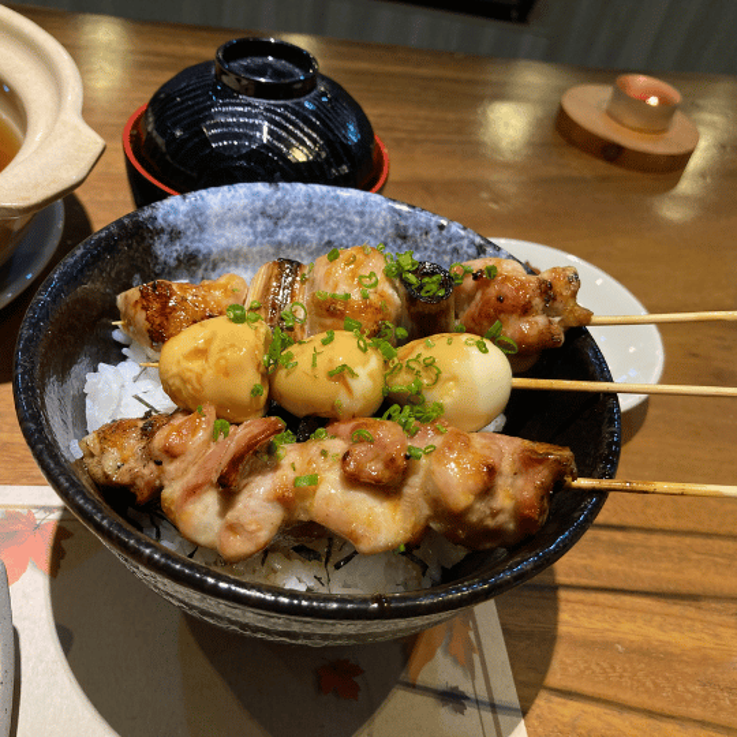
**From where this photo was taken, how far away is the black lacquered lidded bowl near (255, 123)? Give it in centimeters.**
Depth: 37.6 cm.

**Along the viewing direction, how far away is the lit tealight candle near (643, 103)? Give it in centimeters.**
Looks like 55.4 cm.

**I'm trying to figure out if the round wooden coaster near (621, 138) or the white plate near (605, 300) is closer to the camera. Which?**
That would be the white plate.

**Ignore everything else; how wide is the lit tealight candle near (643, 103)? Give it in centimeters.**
Around 3.8 cm across.

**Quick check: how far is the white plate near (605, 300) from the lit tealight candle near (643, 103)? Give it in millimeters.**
roughly 162 mm

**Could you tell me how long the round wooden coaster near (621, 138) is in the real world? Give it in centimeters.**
7.9 cm.

